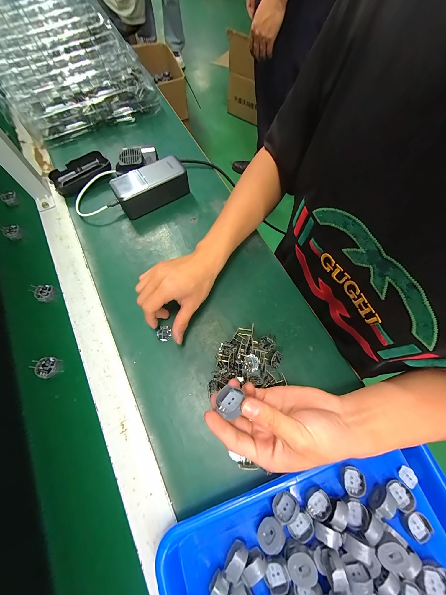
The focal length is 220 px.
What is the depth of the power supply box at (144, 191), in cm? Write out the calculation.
Edges: (118, 201), (186, 170)
True size ≈ 13.8 cm
Size in pixels = √((186 − 118)² + (201 − 170)²) = 75 px
Distance from the camera = focal length × true size ÷ size in pixels = 220 × 13.8 ÷ 75 = 40.5 cm
